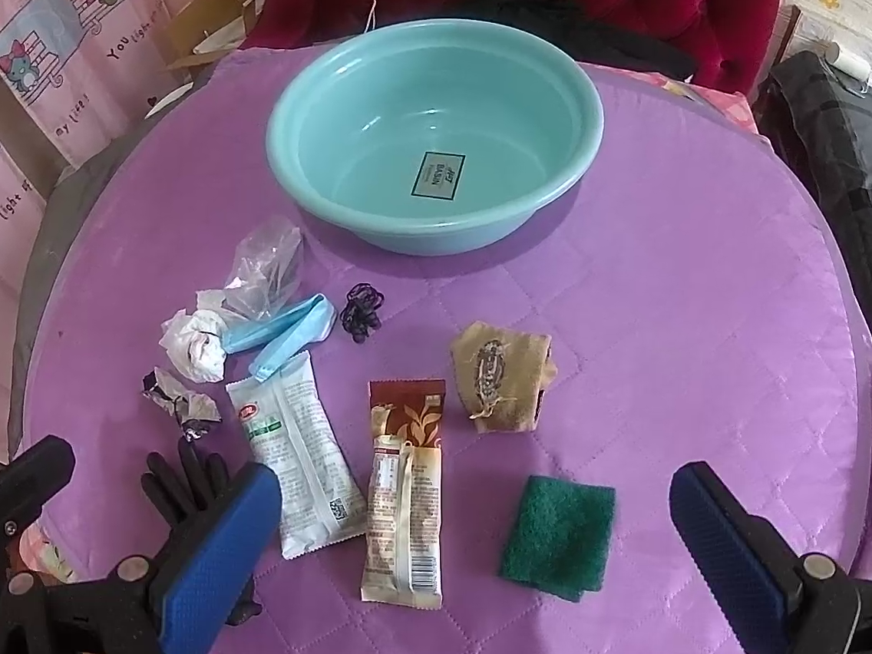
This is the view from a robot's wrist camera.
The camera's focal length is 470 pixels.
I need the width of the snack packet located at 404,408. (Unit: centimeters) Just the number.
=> 4.7
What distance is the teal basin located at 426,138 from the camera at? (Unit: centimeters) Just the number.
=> 44.5
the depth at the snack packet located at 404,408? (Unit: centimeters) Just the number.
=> 32.2
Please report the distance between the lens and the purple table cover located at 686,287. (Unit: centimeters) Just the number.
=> 37.1
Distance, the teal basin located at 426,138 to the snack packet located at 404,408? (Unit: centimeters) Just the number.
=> 27.5
